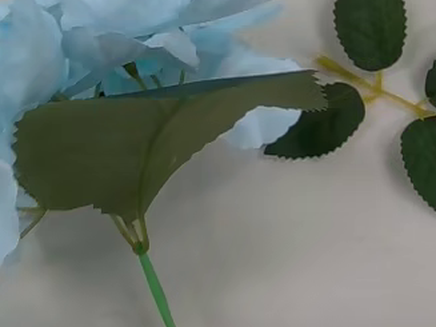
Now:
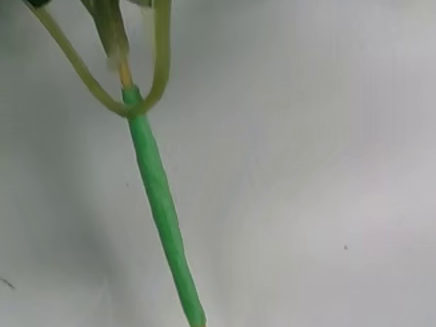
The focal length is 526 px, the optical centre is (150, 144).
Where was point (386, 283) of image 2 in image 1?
[315, 321]
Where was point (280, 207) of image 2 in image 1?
[259, 280]
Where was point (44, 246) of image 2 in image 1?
[145, 295]
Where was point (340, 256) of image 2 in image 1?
[291, 306]
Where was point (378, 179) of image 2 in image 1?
[311, 267]
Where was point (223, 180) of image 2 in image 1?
[230, 266]
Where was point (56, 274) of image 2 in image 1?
[151, 308]
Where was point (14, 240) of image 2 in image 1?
[131, 292]
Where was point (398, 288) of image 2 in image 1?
[322, 324]
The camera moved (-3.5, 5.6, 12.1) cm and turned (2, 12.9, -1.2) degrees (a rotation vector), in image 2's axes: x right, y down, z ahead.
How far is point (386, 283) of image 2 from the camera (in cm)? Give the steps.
Match in image 1: (315, 321)
Lens distortion: small
With the camera's turn undone = (315, 321) rotated by (-2, -12.9, 1.2) degrees = (189, 336)
Disparity in x = 189 - 386 = -197 px
Pixels from centre = 189 - 150 = 39 px
Depth = (focal length · move right - pixels from centre · move ahead) / disparity = (526 · (-3.5) - 39 · 12.1) / (-197) = (-1841 - 471.9) / (-197) = -2312.9 / (-197) = 11.7 cm
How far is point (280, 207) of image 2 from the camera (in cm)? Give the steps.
Match in image 1: (259, 280)
Lens distortion: small
With the camera's turn undone = (259, 280) rotated by (-2, -12.9, 1.2) degrees = (136, 298)
Disparity in x = 136 - 280 = -144 px
Pixels from centre = 136 - 150 = -14 px
Depth = (focal length · move right - pixels from centre · move ahead) / disparity = (526 · (-3.5) - (-14) · 12.1) / (-144) = (-1841 - (-169.4)) / (-144) = -1671.6 / (-144) = 11.6 cm
